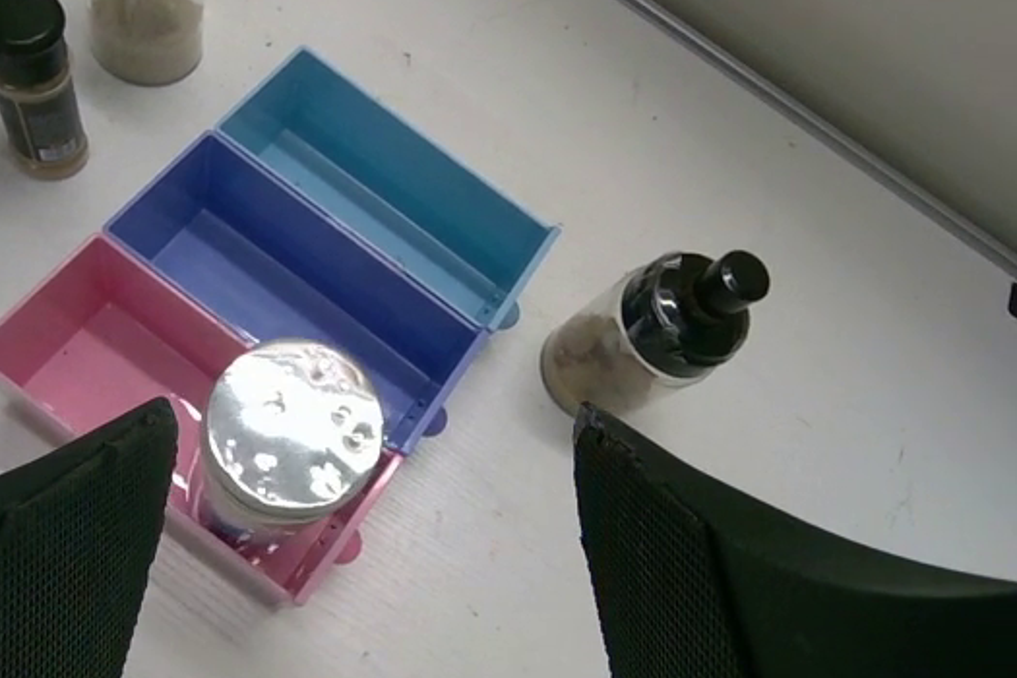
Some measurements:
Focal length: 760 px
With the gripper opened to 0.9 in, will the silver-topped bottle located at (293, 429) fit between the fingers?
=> no
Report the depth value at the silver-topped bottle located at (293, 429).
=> 23.8 cm
